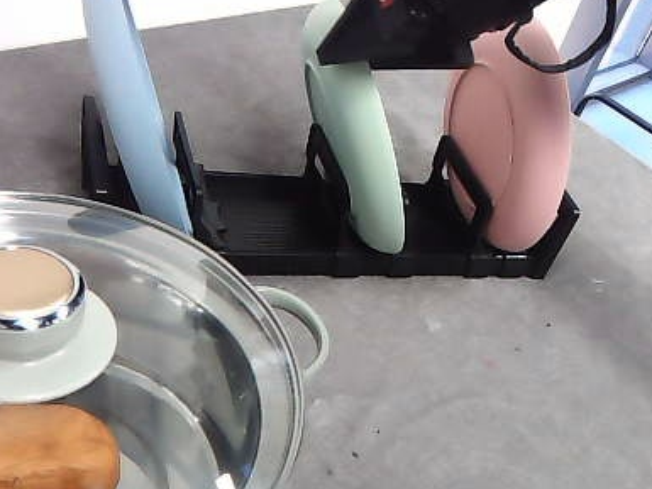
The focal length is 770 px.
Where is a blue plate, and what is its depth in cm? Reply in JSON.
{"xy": [126, 88], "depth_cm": 47.2}
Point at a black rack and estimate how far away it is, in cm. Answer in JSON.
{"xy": [273, 224], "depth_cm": 66.8}
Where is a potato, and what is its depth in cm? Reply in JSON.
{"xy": [2, 469], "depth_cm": 34.0}
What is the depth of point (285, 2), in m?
1.006
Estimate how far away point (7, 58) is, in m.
0.743
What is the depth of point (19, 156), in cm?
64.6
